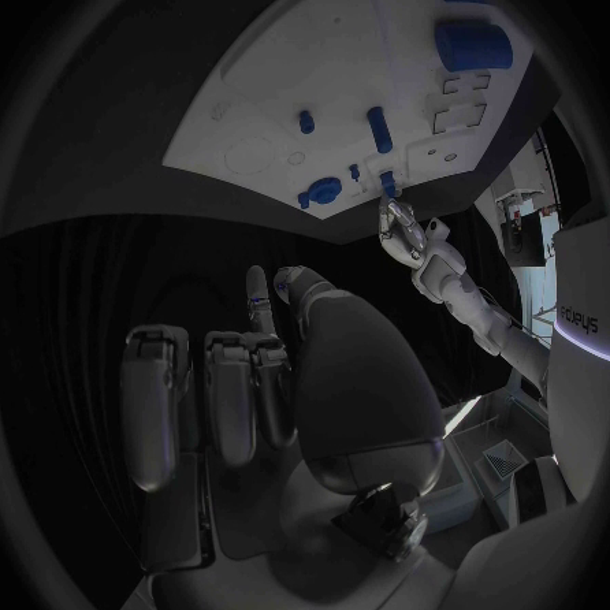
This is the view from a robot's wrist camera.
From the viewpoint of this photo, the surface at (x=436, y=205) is 20.0 in away.
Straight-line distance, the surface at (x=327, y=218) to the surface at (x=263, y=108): 14.5 in.
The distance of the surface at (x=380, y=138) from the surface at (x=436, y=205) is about 21.5 in.
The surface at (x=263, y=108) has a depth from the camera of 4.7 in.
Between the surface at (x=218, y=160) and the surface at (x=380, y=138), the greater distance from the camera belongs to the surface at (x=218, y=160).
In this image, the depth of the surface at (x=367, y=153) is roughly 8.9 in.
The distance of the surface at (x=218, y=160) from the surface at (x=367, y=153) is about 7.9 in.
